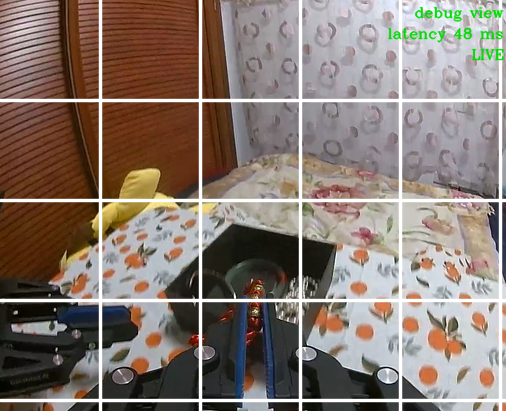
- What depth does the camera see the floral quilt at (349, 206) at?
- That's 103.1cm.
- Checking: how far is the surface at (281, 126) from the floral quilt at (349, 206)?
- About 134.8cm apart.
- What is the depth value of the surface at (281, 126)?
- Its depth is about 218.7cm.
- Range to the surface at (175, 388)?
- 5.7cm or so.
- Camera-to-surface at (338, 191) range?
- I'd say 116.7cm.
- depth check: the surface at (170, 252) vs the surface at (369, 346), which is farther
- That's the surface at (170, 252).
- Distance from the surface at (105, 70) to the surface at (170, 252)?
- Straight line: 78.7cm.
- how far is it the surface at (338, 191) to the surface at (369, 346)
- The distance is about 102.3cm.
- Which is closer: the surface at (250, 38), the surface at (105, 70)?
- The closer one is the surface at (105, 70).
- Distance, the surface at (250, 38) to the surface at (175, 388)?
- Roughly 241.1cm in a straight line.
